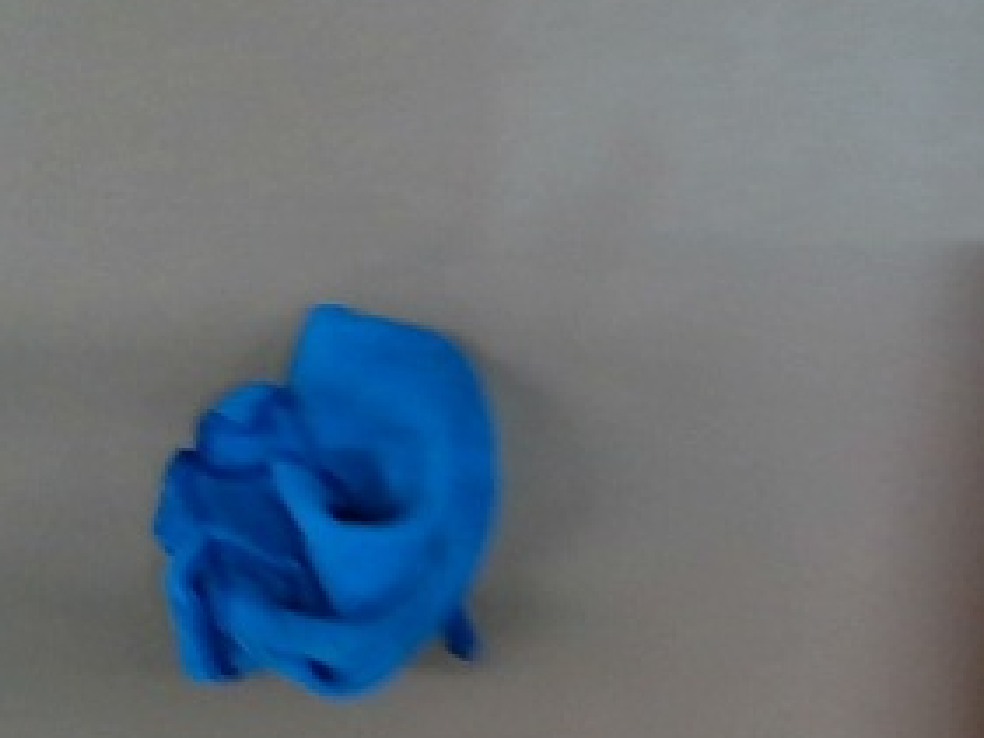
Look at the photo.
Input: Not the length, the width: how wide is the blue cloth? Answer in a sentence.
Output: The width across the blue cloth works out to 111 millimetres.
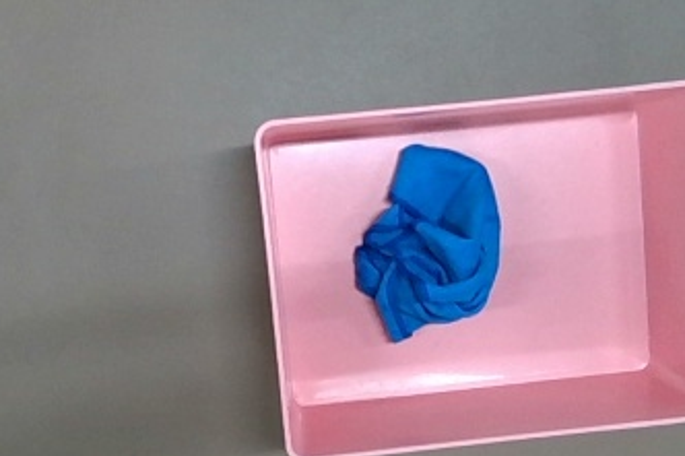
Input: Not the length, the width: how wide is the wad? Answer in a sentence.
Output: The width across the wad works out to 99 millimetres.
